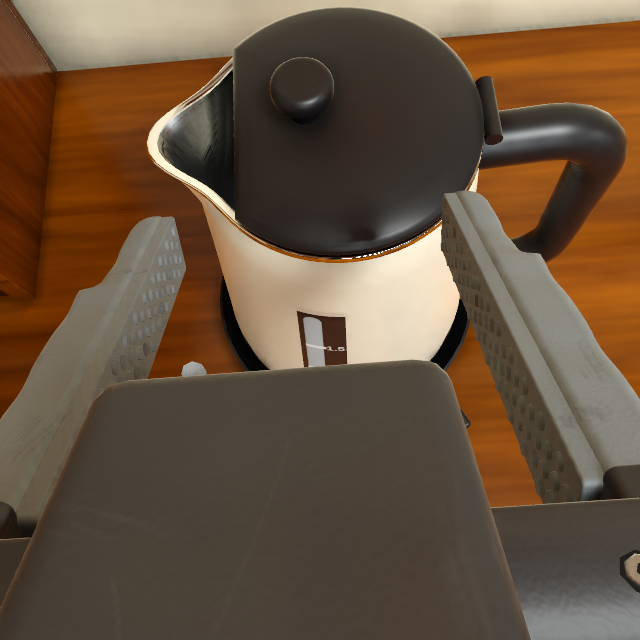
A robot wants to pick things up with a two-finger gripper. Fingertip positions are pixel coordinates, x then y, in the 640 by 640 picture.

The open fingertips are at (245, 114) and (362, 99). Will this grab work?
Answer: Yes

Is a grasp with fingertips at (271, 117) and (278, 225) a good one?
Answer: No

